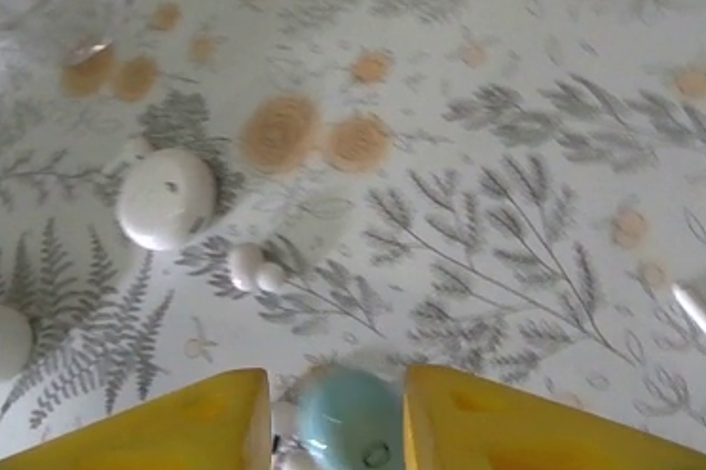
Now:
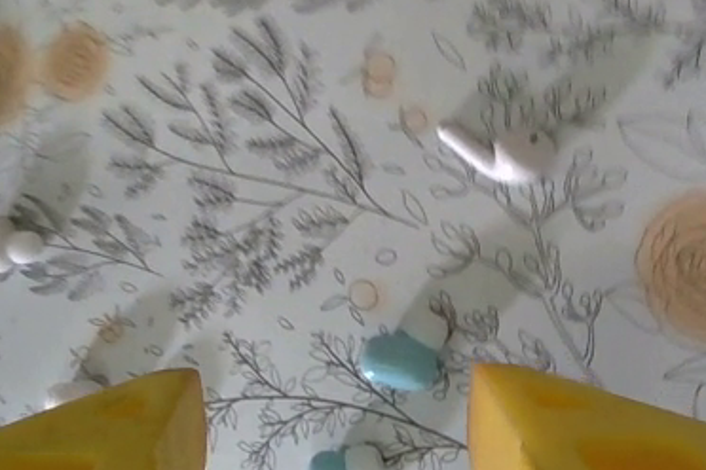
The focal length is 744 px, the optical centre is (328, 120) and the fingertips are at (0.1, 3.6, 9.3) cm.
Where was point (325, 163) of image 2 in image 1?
[561, 287]
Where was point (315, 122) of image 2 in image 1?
[561, 251]
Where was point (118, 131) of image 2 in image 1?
[379, 208]
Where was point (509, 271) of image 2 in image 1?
out of view
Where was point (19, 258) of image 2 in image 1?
[264, 285]
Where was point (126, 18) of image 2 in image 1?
[412, 121]
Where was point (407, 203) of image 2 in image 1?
[628, 342]
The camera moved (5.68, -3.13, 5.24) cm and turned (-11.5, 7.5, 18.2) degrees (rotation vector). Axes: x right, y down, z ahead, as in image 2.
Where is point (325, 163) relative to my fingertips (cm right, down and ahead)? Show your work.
Match in image 1: (561, 287)
Lens distortion: small
With the camera's turn undone = (561, 287) rotated by (11.5, -7.5, -18.2) degrees = (471, 72)
Shift in x = 471 - 325 = 146 px
Pixels from centre = 471 - 328 = 143 px
Depth = (focal length * move right - pixels from centre * move ahead) / shift = (744 * 5.68 - 143 * 5.24) / 146 = (4225.92 - 749.32) / 146 = 3476.6 / 146 = 23.8 cm
Right of the camera = (x - centre x) * depth / focal length = (325 - 328) * 23.8 / 744 = -0.1 cm
Down from the camera = (y - centre y) * depth / focal length = (163 - 120) * 23.8 / 744 = 1.4 cm
Offset = (right, down, depth) - fingertips = (-0.1, 1.4, 23.8) - (0.1, 3.6, 9.3) = (-0.2, -2.2, 14.5) cm
Between the fingers? no
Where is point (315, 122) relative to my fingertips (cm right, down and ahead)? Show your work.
Match in image 1: (561, 251)
Lens distortion: small
With the camera's turn undone = (561, 251) rotated by (11.5, -7.5, -18.2) degrees = (463, 40)
Shift in x = 463 - 315 = 148 px
Pixels from centre = 463 - 328 = 135 px
Depth = (focal length * move right - pixels from centre * move ahead) / shift = (744 * 5.68 - 135 * 5.24) / 148 = (4225.92 - 707.4) / 148 = 3518.52 / 148 = 23.8 cm
Right of the camera = (x - centre x) * depth / focal length = (315 - 328) * 23.8 / 744 = -0.4 cm
Down from the camera = (y - centre y) * depth / focal length = (122 - 120) * 23.8 / 744 = 0.1 cm
Offset = (right, down, depth) - fingertips = (-0.4, 0.1, 23.8) - (0.1, 3.6, 9.3) = (-0.5, -3.5, 14.5) cm
Between the fingers? no
